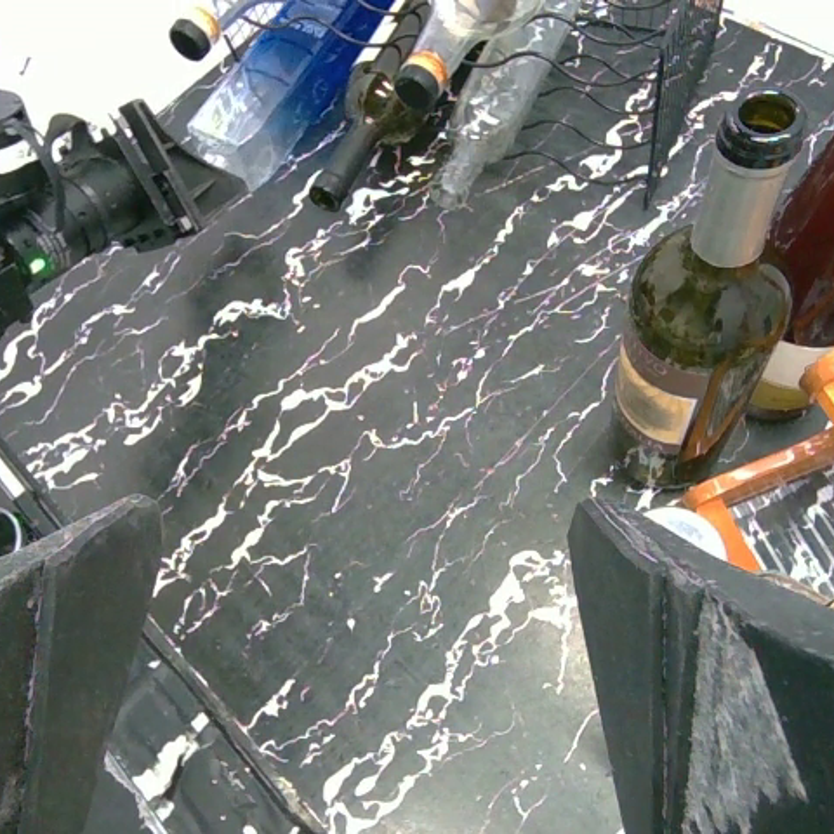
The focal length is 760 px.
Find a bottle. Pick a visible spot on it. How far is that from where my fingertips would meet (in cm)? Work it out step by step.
Where the fingertips would meet: at (366, 514), depth ≈ 14.9 cm
Bottle: at (709, 291), depth ≈ 32.7 cm
Forward = object depth - fingertip depth = 32.7 - 14.9 = 17.8 cm
Right of the fingertips ≈ 14.0 cm
Down from the fingertips ≈ -7.6 cm
Straight-line distance = √(forward² + right² + down²) = √(17.8² + 14.0² + (-7.6)²) = 23.9 cm
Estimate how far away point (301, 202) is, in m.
0.667
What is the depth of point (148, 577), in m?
0.142
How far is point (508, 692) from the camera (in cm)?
47.0
